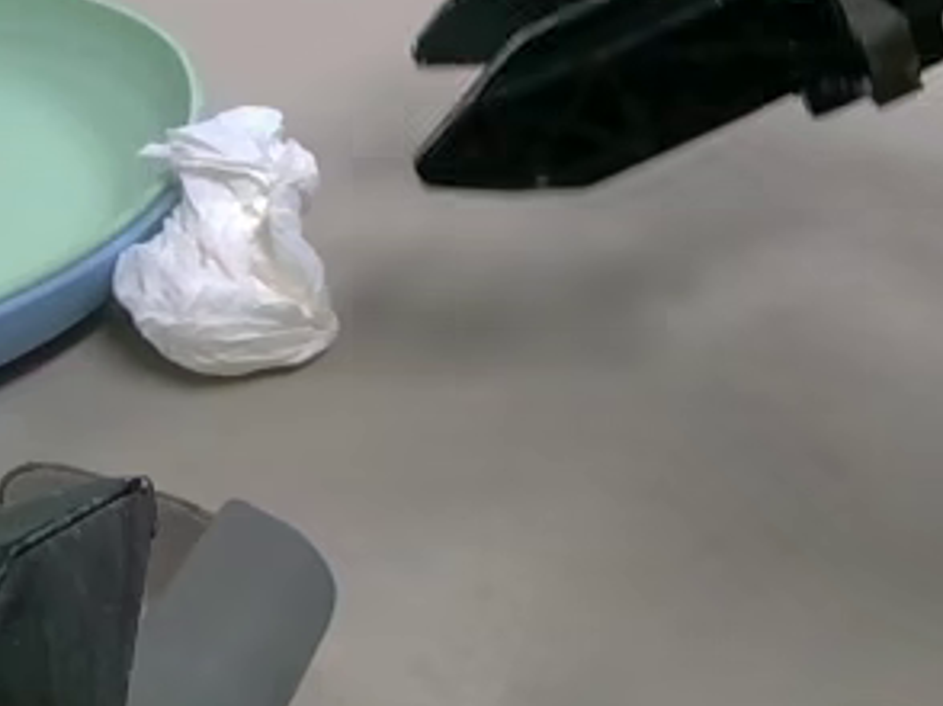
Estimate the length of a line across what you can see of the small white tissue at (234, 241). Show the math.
Actual size: about 4.0 cm
Edge pixels: (122, 255), (303, 233)
Size in pixels = sqrt((303 - 122)^2 + (255 - 233)^2) = 182 px
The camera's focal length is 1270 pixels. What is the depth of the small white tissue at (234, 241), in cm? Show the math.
Depth = focal length * actual size / size in pixels = 1270 * 4.0 / 182 = 27.9 cm
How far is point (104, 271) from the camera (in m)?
0.272
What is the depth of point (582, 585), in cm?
22.5
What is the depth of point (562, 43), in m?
0.215
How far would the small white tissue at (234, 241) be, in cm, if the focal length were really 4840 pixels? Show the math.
Depth = focal length * actual size / size in pixels = 4840 * 4.0 / 182 = 106.4 cm
